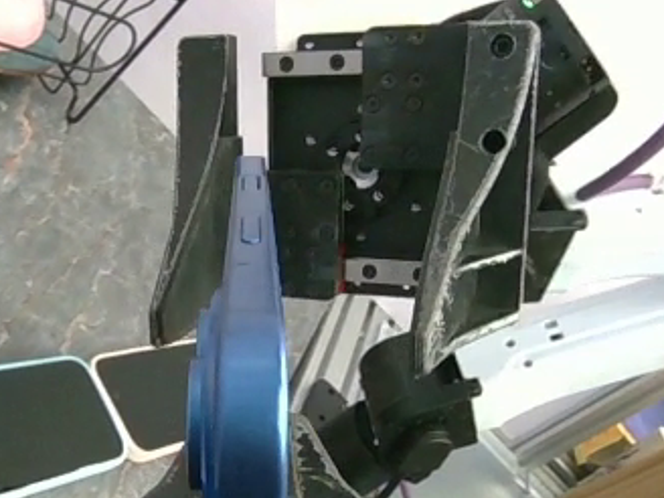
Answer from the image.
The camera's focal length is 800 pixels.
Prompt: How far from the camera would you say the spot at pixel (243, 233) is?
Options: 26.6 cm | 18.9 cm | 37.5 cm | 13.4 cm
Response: 13.4 cm

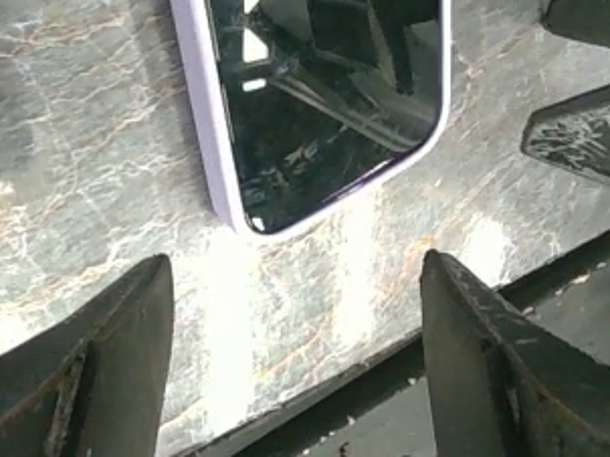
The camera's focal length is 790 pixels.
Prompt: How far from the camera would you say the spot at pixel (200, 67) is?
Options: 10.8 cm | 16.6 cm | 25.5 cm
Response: 16.6 cm

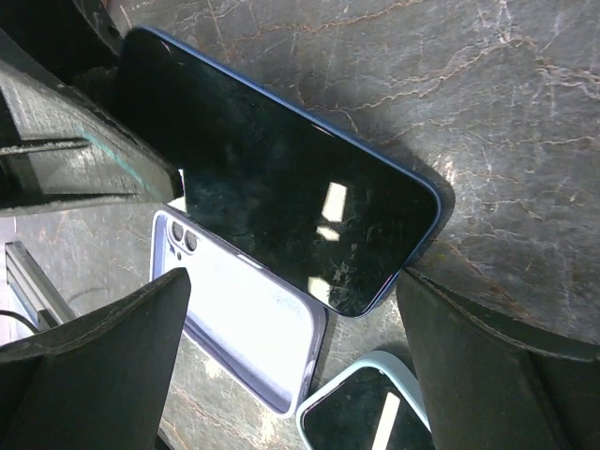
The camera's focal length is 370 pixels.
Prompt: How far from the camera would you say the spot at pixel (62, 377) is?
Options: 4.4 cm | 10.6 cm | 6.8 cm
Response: 6.8 cm

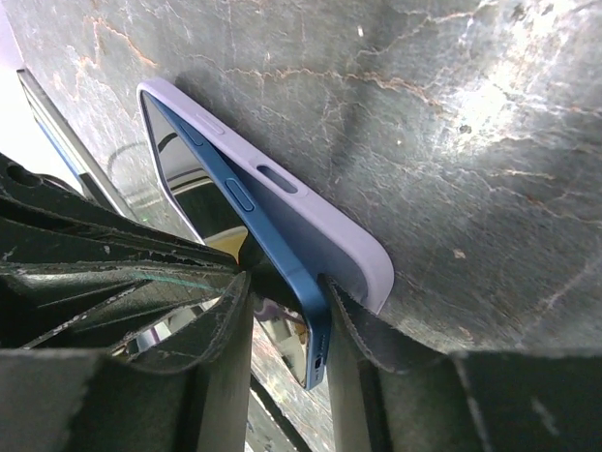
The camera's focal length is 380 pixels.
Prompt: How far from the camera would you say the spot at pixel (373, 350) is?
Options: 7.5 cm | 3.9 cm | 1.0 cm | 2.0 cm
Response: 7.5 cm

